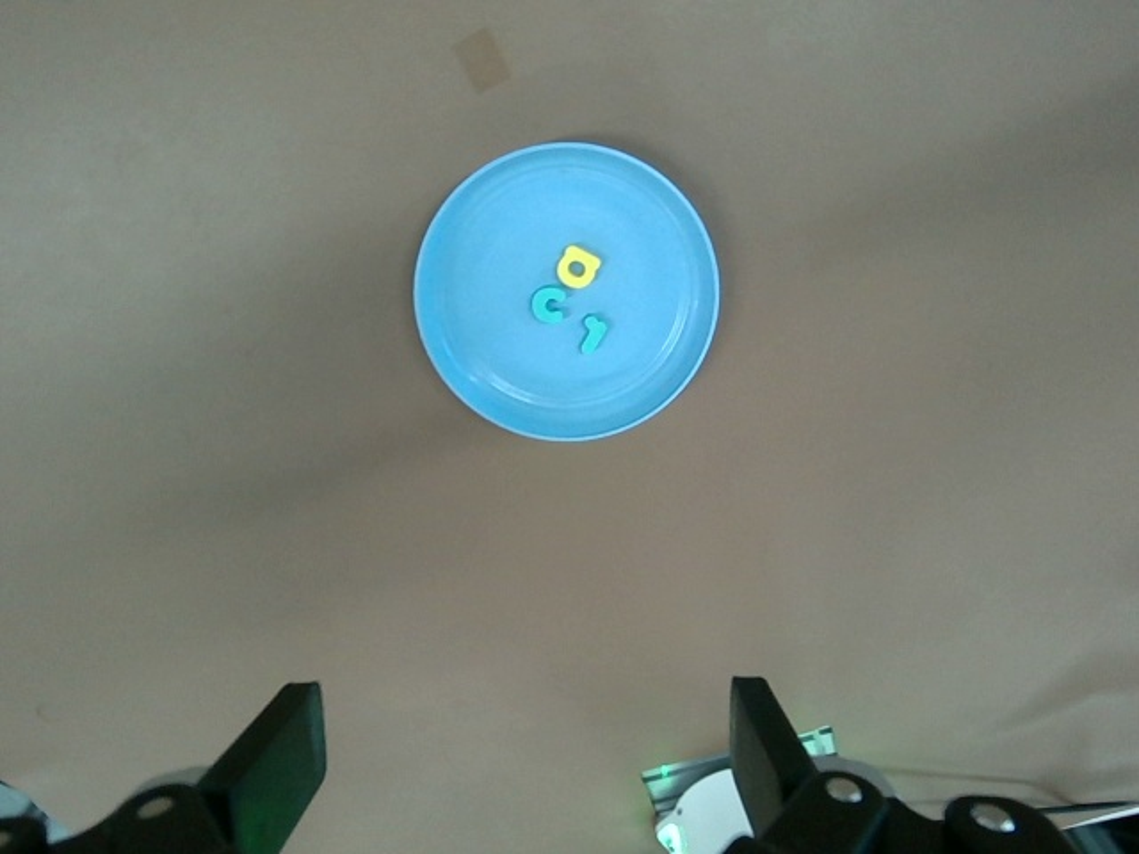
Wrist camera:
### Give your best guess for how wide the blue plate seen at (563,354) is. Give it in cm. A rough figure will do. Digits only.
20

